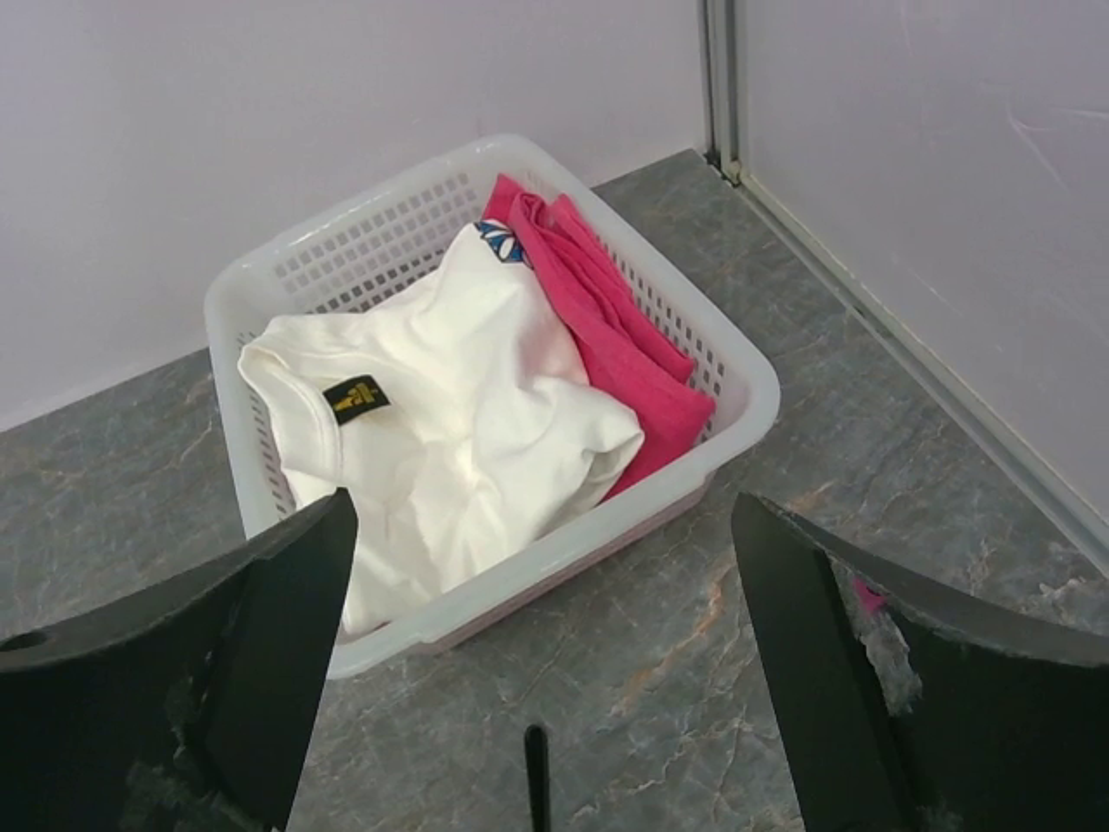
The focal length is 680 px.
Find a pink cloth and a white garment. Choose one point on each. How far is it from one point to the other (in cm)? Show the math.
Pink cloth: pixel (629, 359), depth: about 36.7 cm
White garment: pixel (494, 446), depth: about 36.5 cm
Offset across the image: about 8.7 cm
Depth offset = 36.7 - 36.5 = 0.2 cm
Total distance = sqrt(offset across the image^2 + depth offset^2) = sqrt(8.7^2 + 0.2^2) = 8.7 cm
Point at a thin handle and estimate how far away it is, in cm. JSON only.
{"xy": [538, 758], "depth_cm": 34.3}
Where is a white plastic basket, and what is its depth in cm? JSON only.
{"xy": [349, 259], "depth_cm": 52.2}
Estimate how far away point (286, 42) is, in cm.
48.7
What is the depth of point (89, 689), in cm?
6.5
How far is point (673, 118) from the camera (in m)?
0.623
